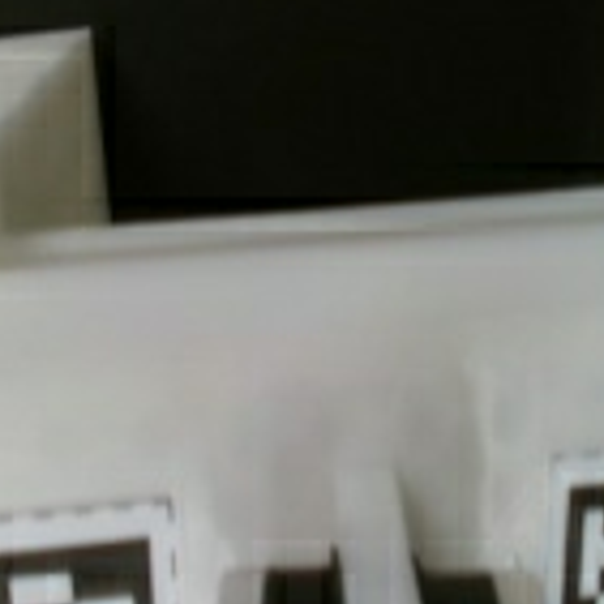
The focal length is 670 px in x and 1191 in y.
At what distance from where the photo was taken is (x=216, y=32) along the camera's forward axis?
0.129 meters

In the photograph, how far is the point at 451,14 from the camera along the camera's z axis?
129 millimetres

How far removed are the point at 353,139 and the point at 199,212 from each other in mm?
32

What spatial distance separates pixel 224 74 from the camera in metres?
0.130

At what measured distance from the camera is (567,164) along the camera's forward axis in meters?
0.135

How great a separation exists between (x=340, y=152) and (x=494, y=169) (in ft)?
0.103

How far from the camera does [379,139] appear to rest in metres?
0.134

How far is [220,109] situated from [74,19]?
0.028 metres

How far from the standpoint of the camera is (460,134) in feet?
0.438

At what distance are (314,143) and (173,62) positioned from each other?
2.9 centimetres

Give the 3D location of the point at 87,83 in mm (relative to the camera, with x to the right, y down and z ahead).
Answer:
(-40, -23, 126)

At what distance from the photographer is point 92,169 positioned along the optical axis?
128mm

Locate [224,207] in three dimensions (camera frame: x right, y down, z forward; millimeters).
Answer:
(-15, -11, 135)

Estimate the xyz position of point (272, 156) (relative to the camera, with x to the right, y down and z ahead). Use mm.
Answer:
(-6, -16, 134)

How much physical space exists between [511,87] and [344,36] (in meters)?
0.034

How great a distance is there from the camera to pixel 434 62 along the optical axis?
0.428 feet

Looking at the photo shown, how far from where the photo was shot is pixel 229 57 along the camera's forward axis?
13.0 centimetres
